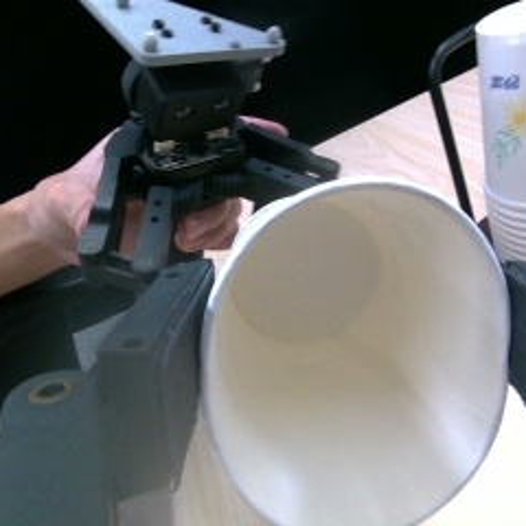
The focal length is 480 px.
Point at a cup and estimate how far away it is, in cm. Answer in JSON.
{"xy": [358, 318], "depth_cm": 15.3}
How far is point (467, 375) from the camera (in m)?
0.103
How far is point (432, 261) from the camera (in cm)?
11.3
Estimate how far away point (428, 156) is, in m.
0.432
